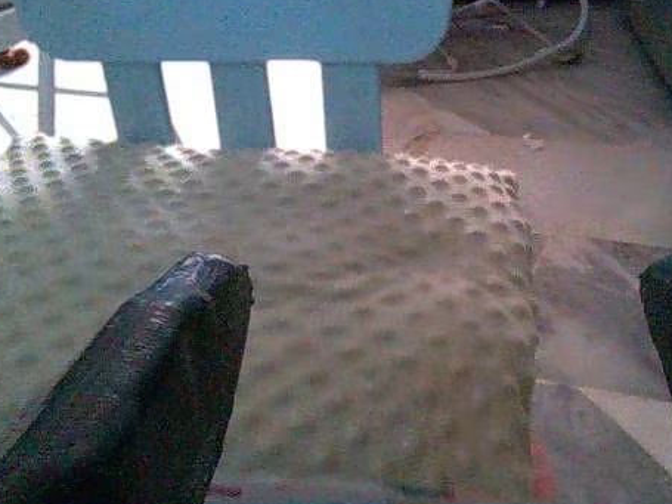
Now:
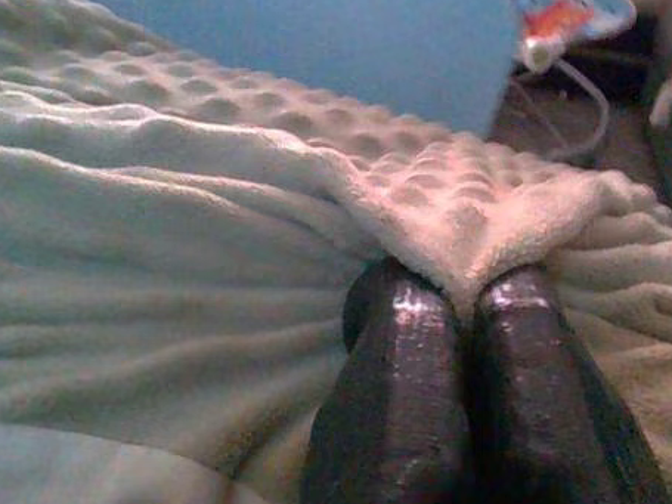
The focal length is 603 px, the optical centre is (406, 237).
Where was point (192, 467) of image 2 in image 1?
out of view
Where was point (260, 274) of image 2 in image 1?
out of view
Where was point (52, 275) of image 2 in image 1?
out of view
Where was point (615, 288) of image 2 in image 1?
out of view
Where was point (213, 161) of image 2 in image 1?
out of view
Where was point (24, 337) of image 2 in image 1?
out of view
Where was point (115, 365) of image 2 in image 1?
out of view
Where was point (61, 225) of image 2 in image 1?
out of view
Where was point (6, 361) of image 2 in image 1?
out of view
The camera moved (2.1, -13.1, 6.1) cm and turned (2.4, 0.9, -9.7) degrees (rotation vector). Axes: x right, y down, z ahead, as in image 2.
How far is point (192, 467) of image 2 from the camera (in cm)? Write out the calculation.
Match in image 1: out of view, so can't triangulate
Depth ≈ 8.3 cm
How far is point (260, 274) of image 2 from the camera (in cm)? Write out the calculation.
Match in image 1: out of view, so can't triangulate
Depth ≈ 10.8 cm
